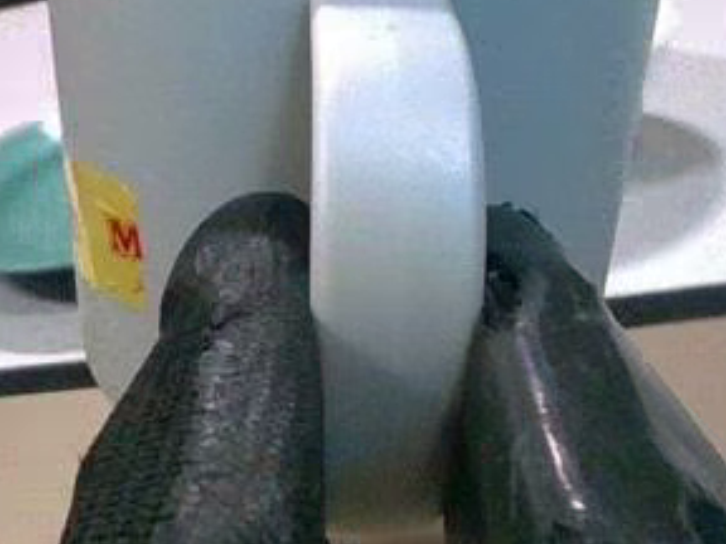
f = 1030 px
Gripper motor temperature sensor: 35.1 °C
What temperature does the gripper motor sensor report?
35.1 °C

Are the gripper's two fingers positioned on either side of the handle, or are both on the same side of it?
On either side

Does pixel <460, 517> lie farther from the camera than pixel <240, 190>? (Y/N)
N

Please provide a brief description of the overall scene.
Two dark gripper fingers are positioned around the handle of a pale, mug-like container that bears a yellow label with a red letter on it. Behind the container are a white surface with a dark edge and a partly visible teal object on the left.

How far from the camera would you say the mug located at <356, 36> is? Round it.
3 inches

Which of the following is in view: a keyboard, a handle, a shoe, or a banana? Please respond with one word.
Handle

